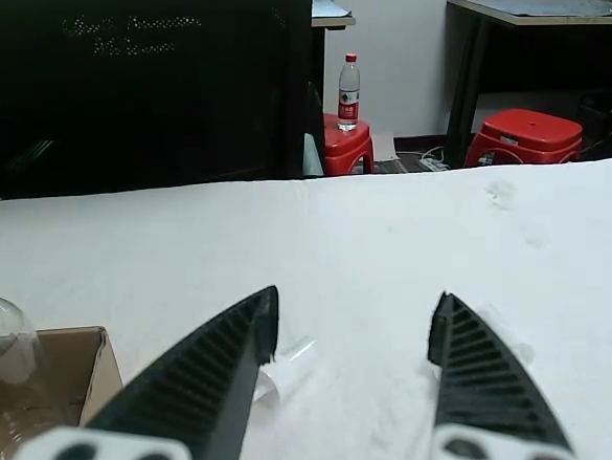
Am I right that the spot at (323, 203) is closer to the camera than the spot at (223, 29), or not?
Yes

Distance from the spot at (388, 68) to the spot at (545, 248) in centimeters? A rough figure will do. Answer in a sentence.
The estimated distance from the spot at (388, 68) to the spot at (545, 248) is 177 centimetres.

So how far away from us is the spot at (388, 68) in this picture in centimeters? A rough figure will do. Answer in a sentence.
The camera sees the spot at (388, 68) at a depth of 206 centimetres.

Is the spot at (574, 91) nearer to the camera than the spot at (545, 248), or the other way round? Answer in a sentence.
The nearer to the camera, of the spot at (545, 248) and the spot at (574, 91), is the spot at (545, 248).

